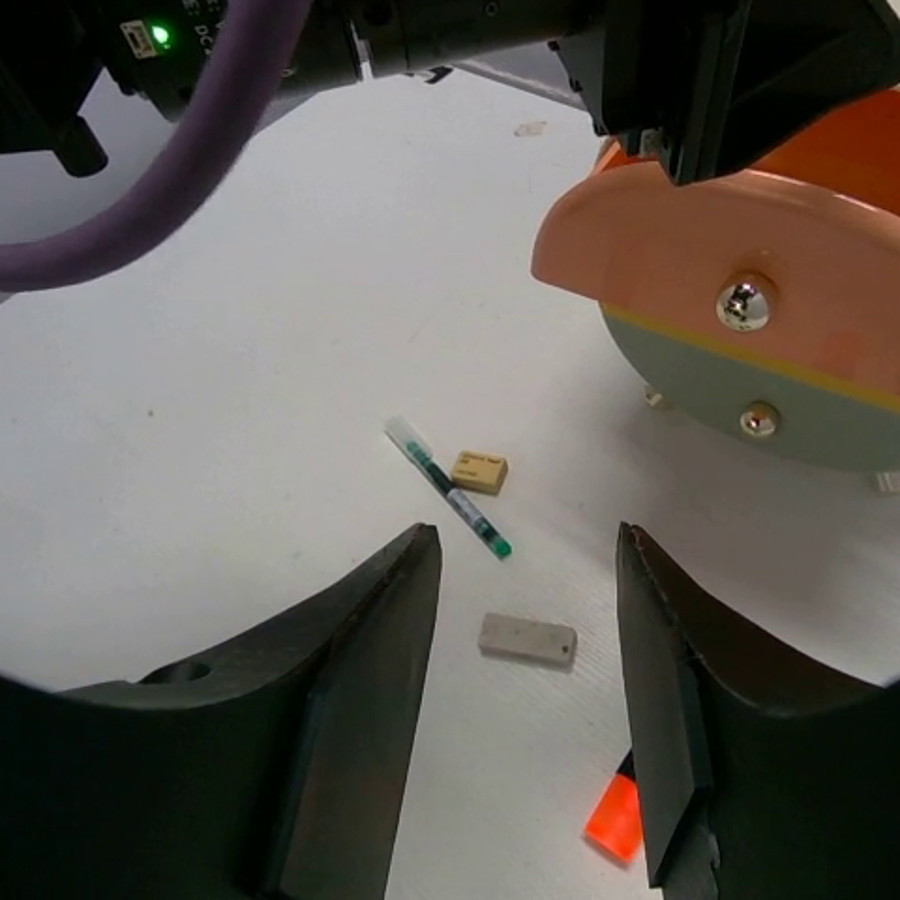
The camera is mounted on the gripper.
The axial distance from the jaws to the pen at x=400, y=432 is 27 centimetres.
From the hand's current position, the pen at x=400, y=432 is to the left.
